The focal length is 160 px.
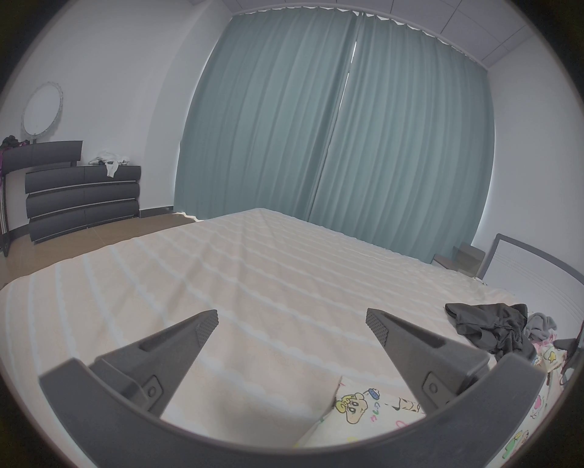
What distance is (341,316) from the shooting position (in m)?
0.29

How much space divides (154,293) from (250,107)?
164.7cm

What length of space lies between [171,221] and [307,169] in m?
1.61

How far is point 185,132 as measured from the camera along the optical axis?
144.0 cm

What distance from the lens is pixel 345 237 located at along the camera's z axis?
0.94 m

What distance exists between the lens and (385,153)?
106.6 cm

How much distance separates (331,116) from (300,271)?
1294 mm

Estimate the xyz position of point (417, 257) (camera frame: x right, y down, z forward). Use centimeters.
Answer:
(114.7, 22.1, 118.3)

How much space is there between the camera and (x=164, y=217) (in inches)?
63.39

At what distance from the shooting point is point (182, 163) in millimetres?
1547

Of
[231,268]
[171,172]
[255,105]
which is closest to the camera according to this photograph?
[231,268]

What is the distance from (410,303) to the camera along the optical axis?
38.4cm

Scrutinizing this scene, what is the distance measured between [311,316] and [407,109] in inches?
65.19

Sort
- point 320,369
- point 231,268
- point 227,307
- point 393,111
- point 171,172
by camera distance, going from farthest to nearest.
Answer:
1. point 171,172
2. point 393,111
3. point 231,268
4. point 227,307
5. point 320,369

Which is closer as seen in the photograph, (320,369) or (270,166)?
(320,369)

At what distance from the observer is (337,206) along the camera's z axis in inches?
49.72

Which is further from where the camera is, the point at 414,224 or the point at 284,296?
the point at 414,224

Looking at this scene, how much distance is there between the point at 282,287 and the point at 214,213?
1527 millimetres

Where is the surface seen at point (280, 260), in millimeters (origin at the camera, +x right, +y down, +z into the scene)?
(-32, 78, 461)

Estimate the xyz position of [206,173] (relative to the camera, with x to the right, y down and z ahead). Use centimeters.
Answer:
(-90.9, -63.9, 149.8)

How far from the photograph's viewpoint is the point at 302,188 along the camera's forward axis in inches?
50.63

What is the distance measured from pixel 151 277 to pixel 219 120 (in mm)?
1715

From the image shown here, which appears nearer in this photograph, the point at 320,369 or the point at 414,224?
the point at 320,369
